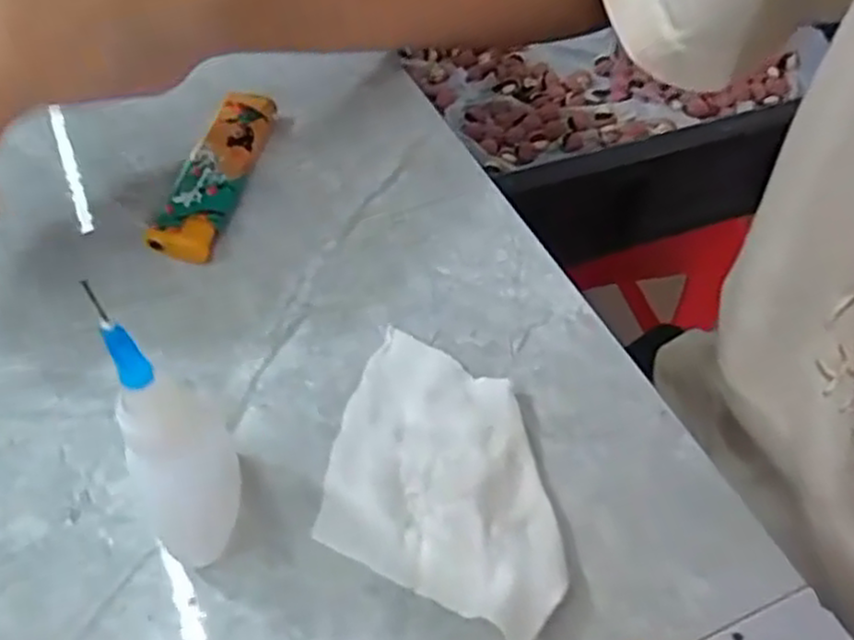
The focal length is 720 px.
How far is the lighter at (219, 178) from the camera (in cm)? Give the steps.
Opposite edges: (255, 94), (172, 258)
Actual span ≈ 6.7 cm
Span in the image = √((255 − 172)² + (258 − 94)²) = 184 px
Distance from the camera = focal length × actual span / span in the image = 720 × 6.7 / 184 = 26.2 cm
